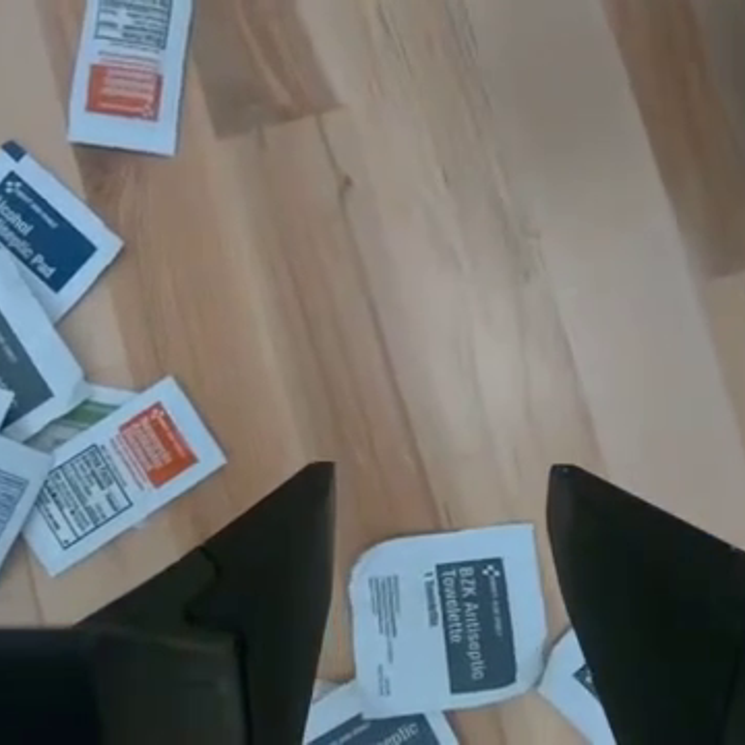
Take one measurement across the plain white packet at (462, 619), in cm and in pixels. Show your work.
Real size ≈ 5.6 cm
Endpoints: (355, 632), (542, 610)
Size in pixels = √((542 − 355)² + (632 − 610)²) = 188 px
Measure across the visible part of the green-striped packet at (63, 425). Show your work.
Real size ≈ 2.8 cm
Endpoints: (34, 448), (112, 390)
Size in pixels = √((112 − 34)² + (448 − 390)²) = 97 px
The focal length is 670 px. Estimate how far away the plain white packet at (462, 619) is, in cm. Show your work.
Depth = focal length × real size ÷ size in pixels = 670 × 5.6 ÷ 188 = 20.0 cm
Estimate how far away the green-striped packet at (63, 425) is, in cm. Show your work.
Depth = focal length × real size ÷ size in pixels = 670 × 2.8 ÷ 97 = 19.3 cm
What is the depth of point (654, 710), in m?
0.07
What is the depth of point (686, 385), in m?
0.21
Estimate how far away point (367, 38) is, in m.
0.21
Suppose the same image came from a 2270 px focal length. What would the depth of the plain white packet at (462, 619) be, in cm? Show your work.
Depth = focal length × real size ÷ size in pixels = 2270 × 5.6 ÷ 188 = 67.6 cm
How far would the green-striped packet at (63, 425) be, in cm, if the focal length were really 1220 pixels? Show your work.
Depth = focal length × real size ÷ size in pixels = 1220 × 2.8 ÷ 97 = 35.2 cm
